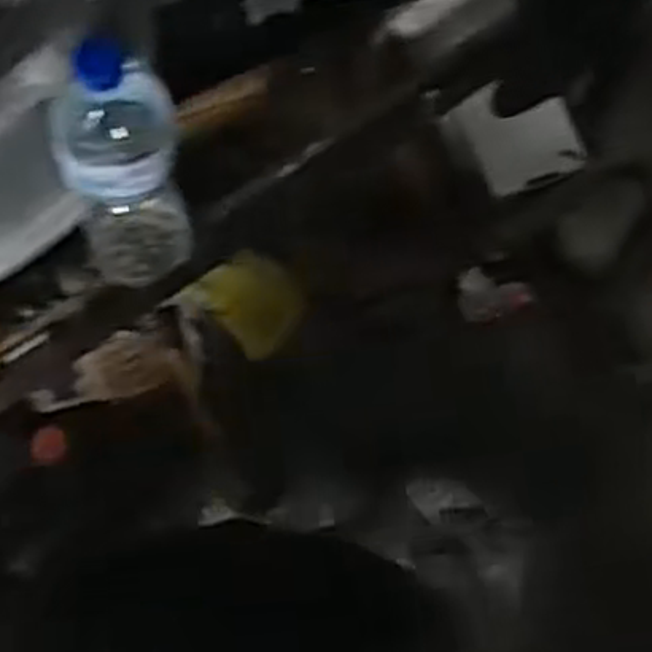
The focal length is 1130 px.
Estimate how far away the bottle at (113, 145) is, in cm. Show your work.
Endpoints: (98, 33), (137, 287)
True size ≈ 17.9 cm
Size in pixels = √((137 - 98)² + (287 - 33)²) = 257 px
Distance from the camera = focal length × true size / size in pixels = 1130 × 17.9 / 257 = 78.7 cm
